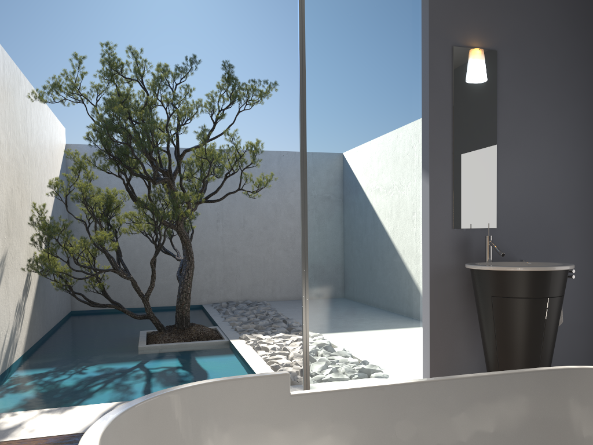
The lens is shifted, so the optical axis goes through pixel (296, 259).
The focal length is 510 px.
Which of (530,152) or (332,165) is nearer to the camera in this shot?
(332,165)

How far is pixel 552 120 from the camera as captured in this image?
3827 millimetres

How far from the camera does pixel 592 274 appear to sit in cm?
398

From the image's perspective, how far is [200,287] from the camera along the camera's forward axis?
29.8 feet

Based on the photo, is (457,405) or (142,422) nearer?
(142,422)

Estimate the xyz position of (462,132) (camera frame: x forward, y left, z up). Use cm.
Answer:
(361, -117, 89)

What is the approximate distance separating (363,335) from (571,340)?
5.57ft

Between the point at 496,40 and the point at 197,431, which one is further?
the point at 496,40

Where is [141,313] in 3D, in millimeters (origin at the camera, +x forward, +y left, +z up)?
(8420, 2556, -888)

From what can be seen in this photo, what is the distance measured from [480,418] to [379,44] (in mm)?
2653

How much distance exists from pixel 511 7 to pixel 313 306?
258 cm

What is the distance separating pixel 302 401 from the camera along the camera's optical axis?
67.7 inches

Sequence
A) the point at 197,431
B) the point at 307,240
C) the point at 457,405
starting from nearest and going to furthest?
the point at 197,431
the point at 457,405
the point at 307,240

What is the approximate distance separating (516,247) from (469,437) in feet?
7.44

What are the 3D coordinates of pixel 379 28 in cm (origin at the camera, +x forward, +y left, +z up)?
(355, -58, 160)

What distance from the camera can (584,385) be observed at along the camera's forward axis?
1998 mm

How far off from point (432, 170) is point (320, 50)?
1119mm

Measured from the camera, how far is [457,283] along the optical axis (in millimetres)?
3661

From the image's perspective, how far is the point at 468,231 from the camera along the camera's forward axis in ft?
12.0

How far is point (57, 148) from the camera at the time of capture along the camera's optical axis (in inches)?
300

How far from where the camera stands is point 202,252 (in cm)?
907

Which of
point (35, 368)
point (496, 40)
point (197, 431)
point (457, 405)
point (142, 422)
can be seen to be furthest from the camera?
point (35, 368)

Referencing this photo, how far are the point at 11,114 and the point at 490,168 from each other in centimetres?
453
